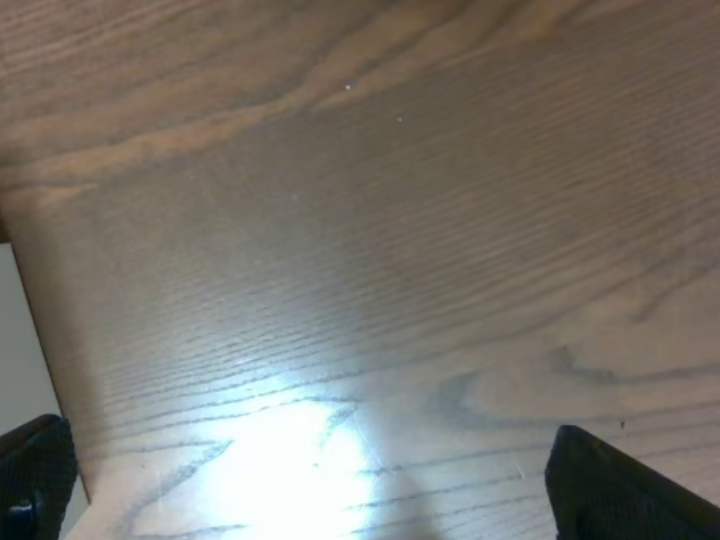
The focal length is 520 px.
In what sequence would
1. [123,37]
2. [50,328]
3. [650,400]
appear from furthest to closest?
[650,400], [50,328], [123,37]

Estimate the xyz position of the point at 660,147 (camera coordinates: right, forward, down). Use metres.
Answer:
(0.171, 0.315, -0.070)

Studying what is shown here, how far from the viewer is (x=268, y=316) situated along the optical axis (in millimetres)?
319

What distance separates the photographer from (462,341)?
1.073ft

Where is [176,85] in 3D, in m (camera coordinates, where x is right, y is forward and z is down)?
(-0.109, 0.296, -0.109)

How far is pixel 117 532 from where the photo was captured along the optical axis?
1.105 feet

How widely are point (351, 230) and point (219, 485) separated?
190 mm

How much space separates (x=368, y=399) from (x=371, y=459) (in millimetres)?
41

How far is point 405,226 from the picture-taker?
0.315 m

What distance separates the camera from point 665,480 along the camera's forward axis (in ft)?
0.249

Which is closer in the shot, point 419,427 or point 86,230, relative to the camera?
point 86,230

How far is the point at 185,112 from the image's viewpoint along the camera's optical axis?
298 mm

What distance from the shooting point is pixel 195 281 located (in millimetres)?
314

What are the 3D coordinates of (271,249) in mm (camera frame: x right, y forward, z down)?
(-55, 313, -13)

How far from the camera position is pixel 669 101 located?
12.27 inches

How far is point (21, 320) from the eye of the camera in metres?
0.300

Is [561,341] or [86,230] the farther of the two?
[561,341]

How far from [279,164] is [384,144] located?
0.063 meters

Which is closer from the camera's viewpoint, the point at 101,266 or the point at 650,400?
the point at 101,266

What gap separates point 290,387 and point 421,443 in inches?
3.59

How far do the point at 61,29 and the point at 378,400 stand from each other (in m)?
0.297

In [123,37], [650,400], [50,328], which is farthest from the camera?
[650,400]

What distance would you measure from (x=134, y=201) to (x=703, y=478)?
39.6cm
